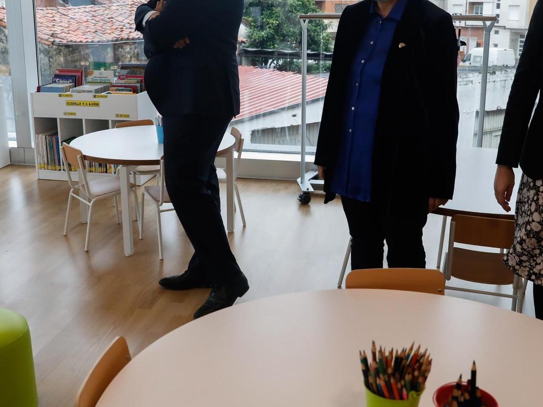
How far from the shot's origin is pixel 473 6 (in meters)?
5.49

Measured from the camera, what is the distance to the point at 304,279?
391 cm

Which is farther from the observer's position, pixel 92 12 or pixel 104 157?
pixel 92 12

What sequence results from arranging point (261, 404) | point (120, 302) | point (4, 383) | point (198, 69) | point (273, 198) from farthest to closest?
point (273, 198), point (120, 302), point (198, 69), point (4, 383), point (261, 404)

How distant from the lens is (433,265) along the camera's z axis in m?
4.10

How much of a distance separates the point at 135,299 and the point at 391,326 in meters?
2.20

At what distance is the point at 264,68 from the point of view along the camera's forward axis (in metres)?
6.09

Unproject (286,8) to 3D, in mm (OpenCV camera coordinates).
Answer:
(140, -1794, 5892)

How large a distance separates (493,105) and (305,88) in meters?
1.64

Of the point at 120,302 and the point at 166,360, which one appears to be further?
the point at 120,302

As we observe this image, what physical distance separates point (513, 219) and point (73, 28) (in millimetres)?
4943

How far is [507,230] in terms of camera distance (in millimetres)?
2653

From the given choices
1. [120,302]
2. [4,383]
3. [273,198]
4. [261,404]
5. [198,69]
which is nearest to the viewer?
[261,404]

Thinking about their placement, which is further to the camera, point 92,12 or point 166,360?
point 92,12

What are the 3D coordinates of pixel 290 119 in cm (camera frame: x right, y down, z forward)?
(18, -80, 617)

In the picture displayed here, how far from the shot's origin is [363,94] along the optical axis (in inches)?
93.9

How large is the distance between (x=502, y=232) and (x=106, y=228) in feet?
9.88

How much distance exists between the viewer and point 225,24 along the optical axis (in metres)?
3.07

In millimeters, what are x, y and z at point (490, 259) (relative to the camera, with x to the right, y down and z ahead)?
(977, 247, 2978)

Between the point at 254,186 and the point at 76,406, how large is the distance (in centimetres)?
459

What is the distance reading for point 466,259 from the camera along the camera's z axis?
298 centimetres

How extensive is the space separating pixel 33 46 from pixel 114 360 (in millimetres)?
5420

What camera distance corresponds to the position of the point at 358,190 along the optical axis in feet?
8.05
